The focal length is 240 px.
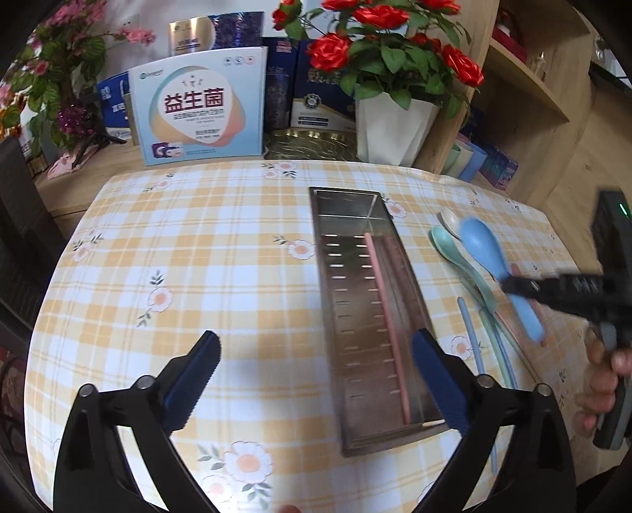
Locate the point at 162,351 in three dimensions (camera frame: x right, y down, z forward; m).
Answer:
(-0.141, 0.083, 0.183)

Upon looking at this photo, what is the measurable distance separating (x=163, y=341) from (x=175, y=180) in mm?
279

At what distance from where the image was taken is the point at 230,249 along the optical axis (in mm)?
270

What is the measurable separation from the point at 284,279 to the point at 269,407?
131mm

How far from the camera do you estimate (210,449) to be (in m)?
0.138

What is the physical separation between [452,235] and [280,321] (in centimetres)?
30.4

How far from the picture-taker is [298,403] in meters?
0.177

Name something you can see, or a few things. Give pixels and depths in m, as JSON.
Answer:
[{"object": "printed box", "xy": [198, 107], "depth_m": 0.356}, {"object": "pink chopstick", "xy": [389, 315], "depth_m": 0.240}, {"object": "teal spoon", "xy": [444, 243], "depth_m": 0.312}, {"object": "long steel tray", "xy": [411, 276], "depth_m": 0.228}, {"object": "gold tin", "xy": [312, 144], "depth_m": 0.538}]

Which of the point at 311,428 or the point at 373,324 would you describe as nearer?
the point at 311,428

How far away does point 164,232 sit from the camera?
0.273 m

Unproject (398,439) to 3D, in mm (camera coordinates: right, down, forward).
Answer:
(59, 124, 130)

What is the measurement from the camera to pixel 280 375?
0.192 m

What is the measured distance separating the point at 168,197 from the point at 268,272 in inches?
8.48

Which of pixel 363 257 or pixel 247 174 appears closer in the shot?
pixel 363 257

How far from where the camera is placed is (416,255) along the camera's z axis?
307 millimetres

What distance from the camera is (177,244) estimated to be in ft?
0.867

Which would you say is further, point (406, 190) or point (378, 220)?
point (406, 190)

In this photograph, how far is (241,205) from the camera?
1.056 feet
